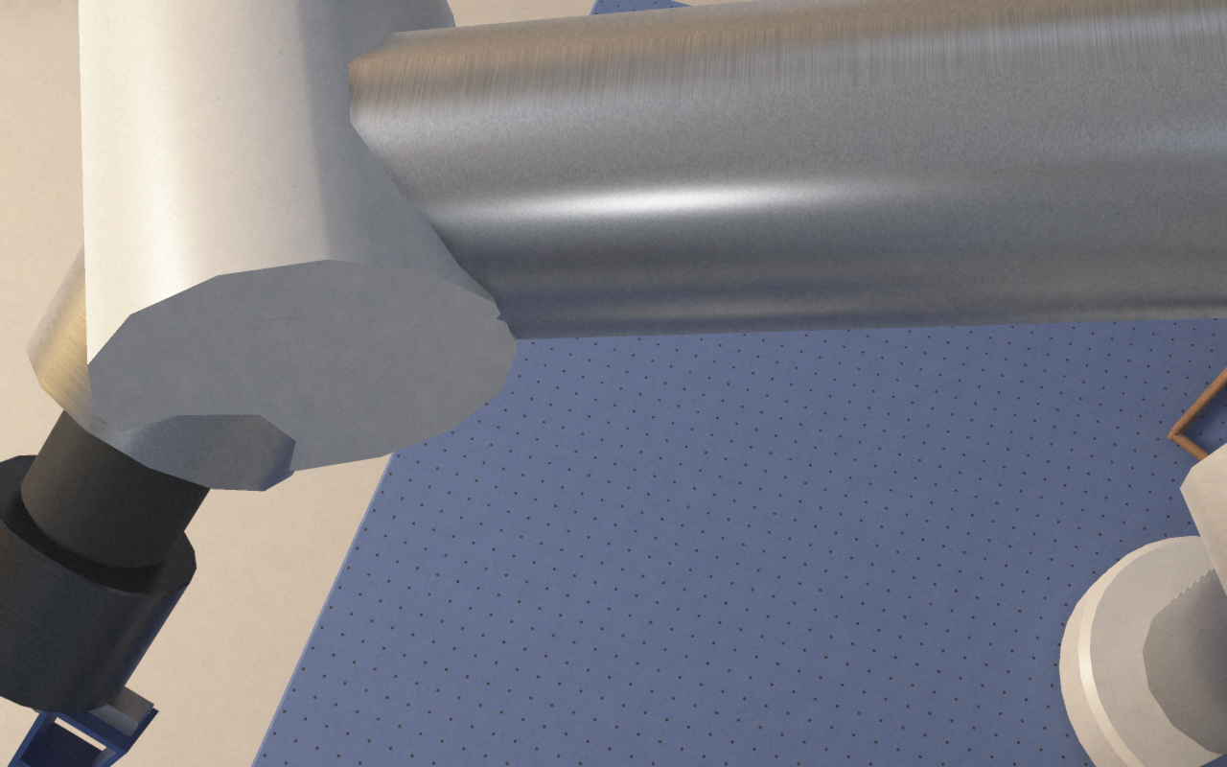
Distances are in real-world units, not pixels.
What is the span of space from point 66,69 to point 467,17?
1.763 feet

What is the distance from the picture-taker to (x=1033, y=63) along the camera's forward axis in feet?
0.91

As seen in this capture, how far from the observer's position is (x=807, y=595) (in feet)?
2.18

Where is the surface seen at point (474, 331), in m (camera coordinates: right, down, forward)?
(-0.034, -0.013, 0.329)

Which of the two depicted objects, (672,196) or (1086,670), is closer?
(672,196)

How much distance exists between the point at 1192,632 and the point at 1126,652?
0.05 meters

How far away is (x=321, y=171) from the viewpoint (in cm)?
30.1

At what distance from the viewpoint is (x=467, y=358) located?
0.34 metres

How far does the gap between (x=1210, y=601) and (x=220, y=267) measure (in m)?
0.44

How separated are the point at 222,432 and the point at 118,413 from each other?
0.03 meters

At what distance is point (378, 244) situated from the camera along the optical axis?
0.30 meters

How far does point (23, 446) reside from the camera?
1511 mm

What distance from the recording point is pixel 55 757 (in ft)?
1.33

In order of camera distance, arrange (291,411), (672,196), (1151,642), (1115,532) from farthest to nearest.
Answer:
1. (1115,532)
2. (1151,642)
3. (291,411)
4. (672,196)

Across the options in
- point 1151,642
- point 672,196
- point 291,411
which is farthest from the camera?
point 1151,642

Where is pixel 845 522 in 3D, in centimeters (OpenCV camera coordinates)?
(12.0, 7.2, 68.3)

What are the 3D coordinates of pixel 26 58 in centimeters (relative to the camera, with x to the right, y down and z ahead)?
(-78.5, -43.5, 177.5)

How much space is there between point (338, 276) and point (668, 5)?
59.8 cm

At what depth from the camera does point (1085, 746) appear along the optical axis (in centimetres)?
62.7

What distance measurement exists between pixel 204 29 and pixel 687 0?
5.310 feet

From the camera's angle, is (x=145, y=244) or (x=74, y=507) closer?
(x=145, y=244)

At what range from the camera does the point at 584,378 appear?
2.355 feet

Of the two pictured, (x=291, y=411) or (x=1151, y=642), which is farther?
(x=1151, y=642)
